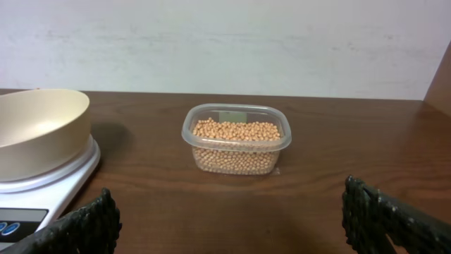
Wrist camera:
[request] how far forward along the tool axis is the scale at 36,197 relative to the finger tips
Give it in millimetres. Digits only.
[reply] 145
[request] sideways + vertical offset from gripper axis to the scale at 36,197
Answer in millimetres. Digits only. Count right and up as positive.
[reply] -232, -126
